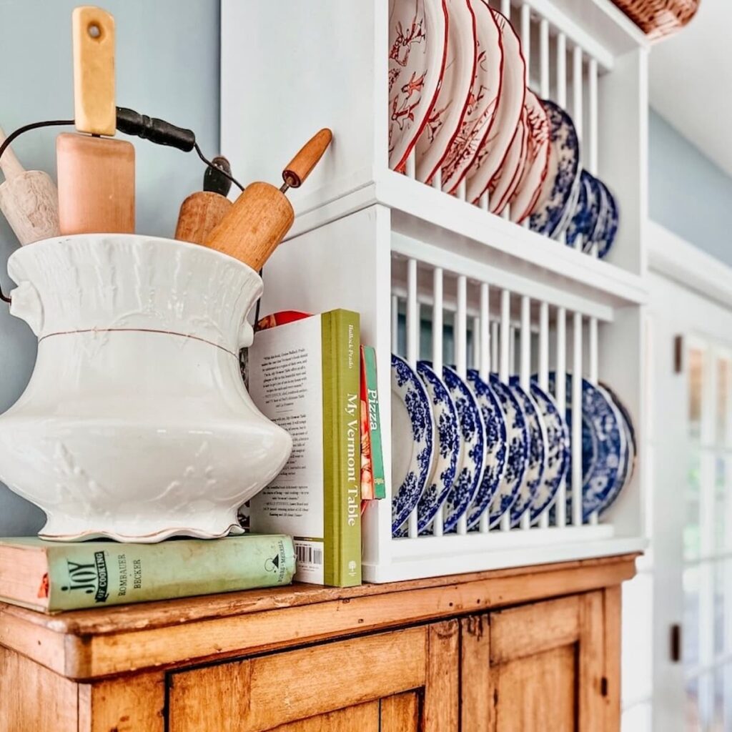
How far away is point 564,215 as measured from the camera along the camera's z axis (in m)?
1.24

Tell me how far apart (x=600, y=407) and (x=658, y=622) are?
3.31 feet

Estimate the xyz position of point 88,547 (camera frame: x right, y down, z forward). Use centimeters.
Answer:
(-23, 15, 67)

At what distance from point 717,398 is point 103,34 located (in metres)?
2.19

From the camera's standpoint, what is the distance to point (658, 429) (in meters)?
2.11

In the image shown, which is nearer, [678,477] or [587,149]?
[587,149]

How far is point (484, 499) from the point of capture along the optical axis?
1.09 meters

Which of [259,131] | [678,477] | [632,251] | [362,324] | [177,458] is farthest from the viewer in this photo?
[678,477]

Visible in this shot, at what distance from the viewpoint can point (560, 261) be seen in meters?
1.17

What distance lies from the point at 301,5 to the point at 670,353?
1538 mm

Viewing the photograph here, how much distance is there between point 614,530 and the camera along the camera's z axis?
134 cm

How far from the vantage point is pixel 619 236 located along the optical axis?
1381mm

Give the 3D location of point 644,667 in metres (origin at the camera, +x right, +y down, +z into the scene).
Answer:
(0.70, 0.75, 2.01)

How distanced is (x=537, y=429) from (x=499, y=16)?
577 mm

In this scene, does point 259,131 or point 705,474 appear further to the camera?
point 705,474

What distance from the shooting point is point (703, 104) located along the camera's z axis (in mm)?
2055

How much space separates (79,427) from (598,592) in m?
0.85

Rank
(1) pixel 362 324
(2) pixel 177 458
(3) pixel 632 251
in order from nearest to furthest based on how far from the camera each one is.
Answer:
(2) pixel 177 458
(1) pixel 362 324
(3) pixel 632 251

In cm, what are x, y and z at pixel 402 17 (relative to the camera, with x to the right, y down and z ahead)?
(5, -45, 104)

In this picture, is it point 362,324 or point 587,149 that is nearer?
point 362,324

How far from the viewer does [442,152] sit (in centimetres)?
102

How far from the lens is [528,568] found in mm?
1075

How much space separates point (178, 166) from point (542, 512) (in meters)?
0.72
